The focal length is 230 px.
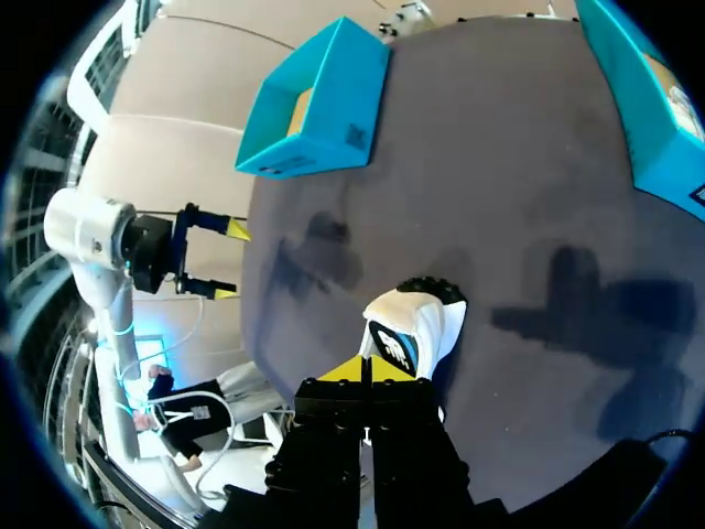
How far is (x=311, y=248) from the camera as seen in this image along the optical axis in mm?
479

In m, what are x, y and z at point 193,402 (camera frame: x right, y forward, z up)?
(-1.125, 0.992, -0.847)

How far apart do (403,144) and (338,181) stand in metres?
0.152

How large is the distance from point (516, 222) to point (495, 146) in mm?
103

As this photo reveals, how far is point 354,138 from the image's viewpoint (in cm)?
33.2

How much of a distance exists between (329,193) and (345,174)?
0.052 metres

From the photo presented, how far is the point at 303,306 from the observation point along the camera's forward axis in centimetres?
50.1

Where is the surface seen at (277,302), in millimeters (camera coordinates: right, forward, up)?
(-245, 589, -84)

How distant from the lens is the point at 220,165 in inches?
48.96

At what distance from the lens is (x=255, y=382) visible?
142.5 centimetres

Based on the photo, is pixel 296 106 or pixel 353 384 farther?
pixel 296 106

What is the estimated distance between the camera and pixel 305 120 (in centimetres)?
26.2

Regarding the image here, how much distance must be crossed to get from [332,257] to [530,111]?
16.15 inches

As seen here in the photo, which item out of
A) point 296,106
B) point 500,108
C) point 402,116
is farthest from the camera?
point 296,106

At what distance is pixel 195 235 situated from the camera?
47.27 inches

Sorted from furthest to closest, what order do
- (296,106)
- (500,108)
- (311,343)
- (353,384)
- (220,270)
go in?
(220,270)
(296,106)
(311,343)
(500,108)
(353,384)

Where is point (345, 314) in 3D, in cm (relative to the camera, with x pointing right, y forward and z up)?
(-4.1, 41.1, -7.8)

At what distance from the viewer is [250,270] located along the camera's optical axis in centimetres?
73.3

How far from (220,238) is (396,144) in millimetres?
1466

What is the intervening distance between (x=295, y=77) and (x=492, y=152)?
1.851ft

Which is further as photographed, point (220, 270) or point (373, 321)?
point (220, 270)

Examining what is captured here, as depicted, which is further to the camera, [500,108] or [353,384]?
[500,108]

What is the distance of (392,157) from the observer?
33.8 cm
